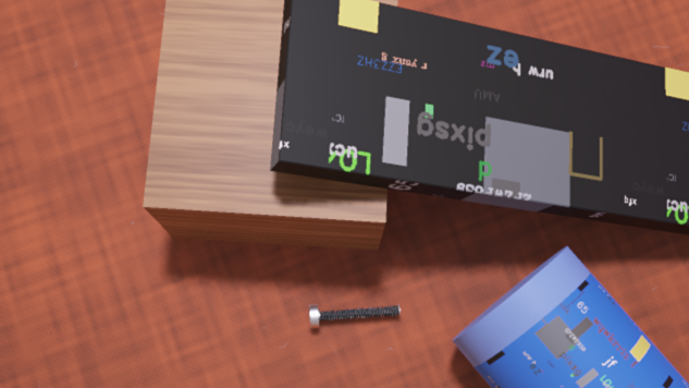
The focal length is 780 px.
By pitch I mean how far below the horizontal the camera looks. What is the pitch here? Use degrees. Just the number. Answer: 75
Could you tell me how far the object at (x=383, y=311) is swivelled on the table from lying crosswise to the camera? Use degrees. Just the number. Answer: 4
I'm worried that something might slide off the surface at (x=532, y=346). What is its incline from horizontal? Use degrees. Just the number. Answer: 26
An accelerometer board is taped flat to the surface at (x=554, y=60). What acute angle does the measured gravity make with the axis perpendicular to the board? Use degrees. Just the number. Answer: 18
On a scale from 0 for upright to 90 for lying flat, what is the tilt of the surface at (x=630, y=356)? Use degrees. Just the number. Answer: 65
